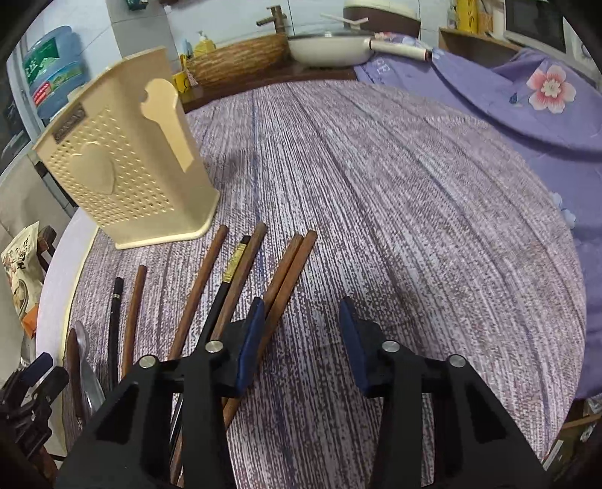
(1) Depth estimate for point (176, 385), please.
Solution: Roughly 0.062 m.
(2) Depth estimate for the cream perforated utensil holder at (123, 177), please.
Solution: Roughly 0.130 m.
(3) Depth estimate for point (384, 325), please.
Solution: Roughly 0.121 m.
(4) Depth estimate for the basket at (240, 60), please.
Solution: Roughly 0.533 m.
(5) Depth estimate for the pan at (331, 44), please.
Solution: Roughly 0.466 m.
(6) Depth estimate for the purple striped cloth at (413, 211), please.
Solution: Roughly 0.168 m.
